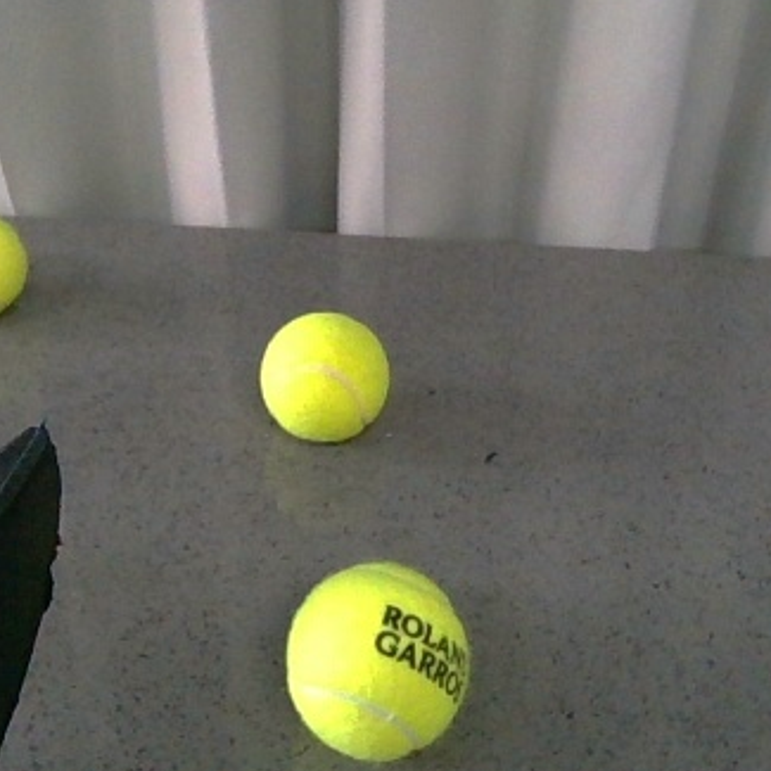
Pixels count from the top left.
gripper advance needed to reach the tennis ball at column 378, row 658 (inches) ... 5.3
